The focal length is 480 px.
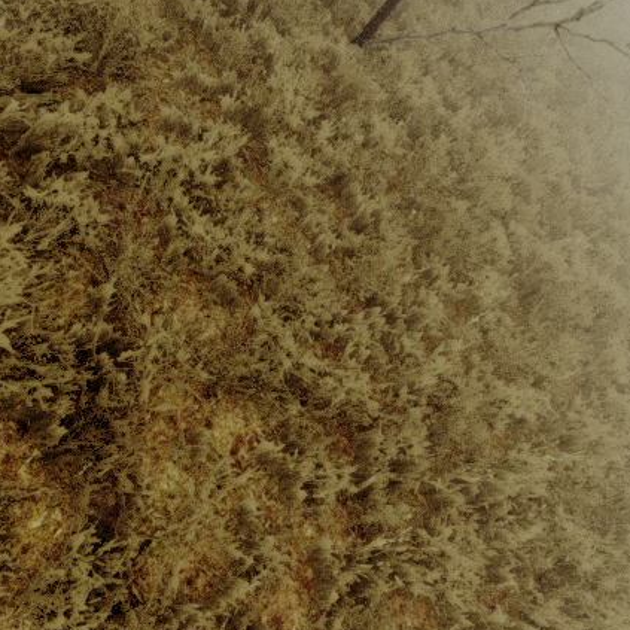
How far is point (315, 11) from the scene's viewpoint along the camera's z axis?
5.76 metres

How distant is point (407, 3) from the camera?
6449mm

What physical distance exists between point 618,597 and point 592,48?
12332mm

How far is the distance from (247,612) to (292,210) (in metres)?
3.00

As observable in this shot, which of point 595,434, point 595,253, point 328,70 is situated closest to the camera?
point 595,434

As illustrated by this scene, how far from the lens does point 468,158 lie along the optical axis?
564 cm

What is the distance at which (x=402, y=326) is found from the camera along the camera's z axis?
422cm

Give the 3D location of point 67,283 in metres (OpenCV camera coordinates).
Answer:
(-1.54, -0.21, 3.03)

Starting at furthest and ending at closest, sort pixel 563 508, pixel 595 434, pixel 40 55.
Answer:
pixel 595 434 > pixel 563 508 > pixel 40 55

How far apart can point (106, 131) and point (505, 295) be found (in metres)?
4.16

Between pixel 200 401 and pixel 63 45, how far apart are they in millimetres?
2510

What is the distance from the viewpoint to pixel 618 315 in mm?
6674

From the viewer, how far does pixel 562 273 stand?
5635mm

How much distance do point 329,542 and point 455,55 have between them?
6994mm

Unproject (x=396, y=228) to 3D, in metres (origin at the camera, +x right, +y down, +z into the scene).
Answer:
(0.78, -0.83, 4.44)

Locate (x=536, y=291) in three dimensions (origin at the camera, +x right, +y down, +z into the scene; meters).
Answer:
(2.76, -0.31, 5.80)

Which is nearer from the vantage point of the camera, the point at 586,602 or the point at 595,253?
the point at 586,602

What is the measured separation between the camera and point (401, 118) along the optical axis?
222 inches

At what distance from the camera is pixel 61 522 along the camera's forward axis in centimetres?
268

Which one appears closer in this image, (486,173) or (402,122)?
(402,122)

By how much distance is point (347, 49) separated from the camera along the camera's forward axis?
17.2 feet

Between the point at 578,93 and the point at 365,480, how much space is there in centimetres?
845

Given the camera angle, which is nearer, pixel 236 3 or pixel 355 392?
pixel 355 392
